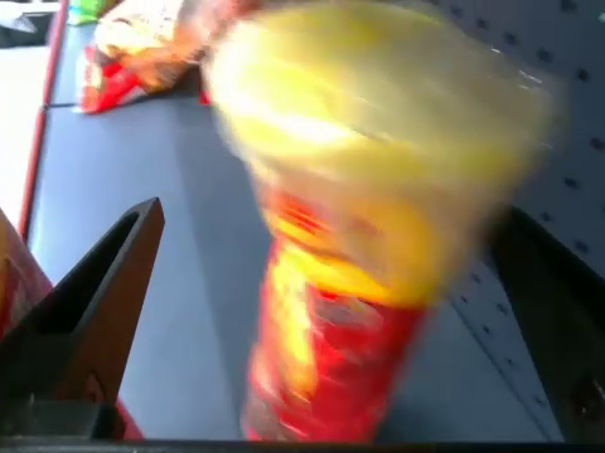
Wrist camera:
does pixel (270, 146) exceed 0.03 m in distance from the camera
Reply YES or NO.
YES

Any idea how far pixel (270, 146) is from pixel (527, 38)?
Close to 0.224 m.

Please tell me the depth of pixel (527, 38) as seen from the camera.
It's 0.231 m away.

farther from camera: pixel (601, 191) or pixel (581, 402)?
That's pixel (601, 191).

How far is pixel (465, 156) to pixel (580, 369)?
Estimated: 0.051 m.

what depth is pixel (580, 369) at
The depth is 0.082 m.

